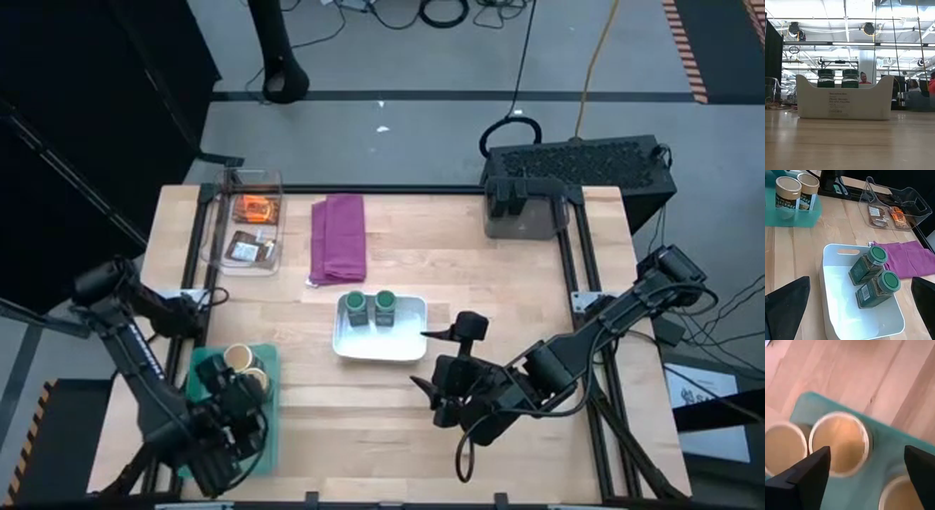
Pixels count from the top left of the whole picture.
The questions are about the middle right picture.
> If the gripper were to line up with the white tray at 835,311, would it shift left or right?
For alignment with the white tray at 835,311, the direction of travel is left.
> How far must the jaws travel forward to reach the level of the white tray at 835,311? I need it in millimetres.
Moving straight along its axis, the tool tip reaches the level of the white tray at 835,311 after 173 mm.
